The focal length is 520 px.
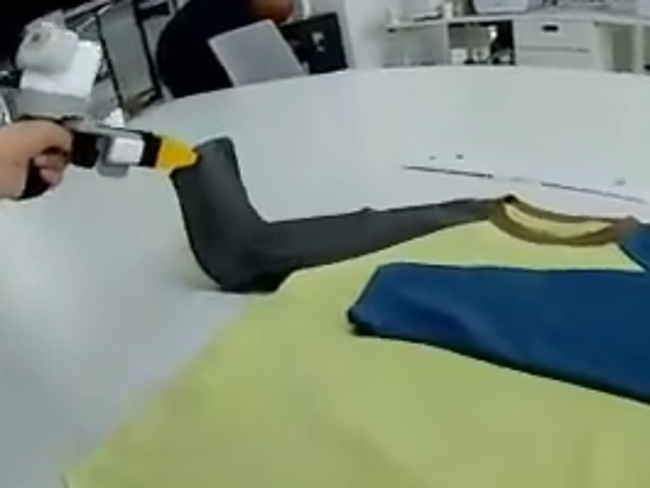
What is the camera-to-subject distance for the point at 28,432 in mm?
374

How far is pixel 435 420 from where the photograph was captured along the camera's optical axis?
0.891 feet

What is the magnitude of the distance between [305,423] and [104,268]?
1.415 feet

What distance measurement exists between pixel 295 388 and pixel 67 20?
22.088 feet

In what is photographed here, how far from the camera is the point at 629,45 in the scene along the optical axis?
92.05 inches

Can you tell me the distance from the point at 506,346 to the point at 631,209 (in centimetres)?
23.0

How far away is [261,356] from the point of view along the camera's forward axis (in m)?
0.369

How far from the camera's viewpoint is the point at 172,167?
1.491 ft

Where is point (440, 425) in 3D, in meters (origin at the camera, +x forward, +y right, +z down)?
(0.268, 0.062, 0.100)

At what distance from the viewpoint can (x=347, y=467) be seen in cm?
26.0

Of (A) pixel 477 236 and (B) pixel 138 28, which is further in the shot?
(B) pixel 138 28

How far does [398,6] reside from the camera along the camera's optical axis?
291.0 cm

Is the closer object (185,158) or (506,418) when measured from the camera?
(506,418)

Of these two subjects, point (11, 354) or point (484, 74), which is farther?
point (484, 74)

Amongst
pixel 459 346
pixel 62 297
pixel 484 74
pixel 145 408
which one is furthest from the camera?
pixel 484 74

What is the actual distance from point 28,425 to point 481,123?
68.0 centimetres

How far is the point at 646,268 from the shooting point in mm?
333

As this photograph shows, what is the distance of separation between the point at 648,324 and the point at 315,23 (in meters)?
2.720

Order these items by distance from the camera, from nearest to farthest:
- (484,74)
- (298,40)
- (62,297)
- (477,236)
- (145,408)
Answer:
(145,408) < (477,236) < (62,297) < (484,74) < (298,40)

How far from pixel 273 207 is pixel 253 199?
0.056 metres

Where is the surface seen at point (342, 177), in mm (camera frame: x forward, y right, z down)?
(653, 20, -84)

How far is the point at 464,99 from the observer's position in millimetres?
874

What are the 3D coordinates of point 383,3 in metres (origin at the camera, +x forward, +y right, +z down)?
(2.855, 0.271, -1.449)
